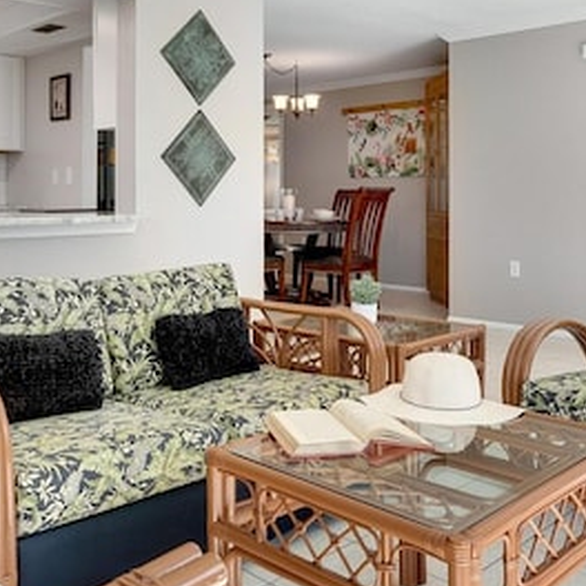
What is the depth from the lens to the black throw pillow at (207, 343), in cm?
259.0
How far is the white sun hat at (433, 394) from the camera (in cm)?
177.6
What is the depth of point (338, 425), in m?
1.643
